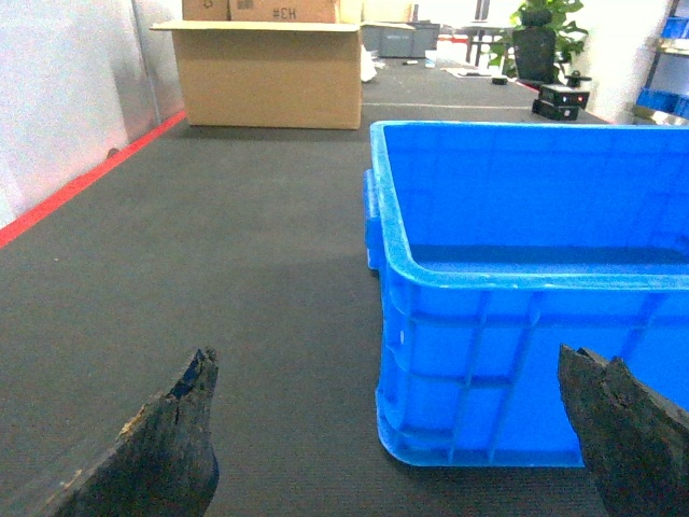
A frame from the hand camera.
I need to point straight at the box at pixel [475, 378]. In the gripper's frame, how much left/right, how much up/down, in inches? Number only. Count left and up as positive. [-2.6, -4.9]
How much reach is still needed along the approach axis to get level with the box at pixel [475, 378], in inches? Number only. 4.8
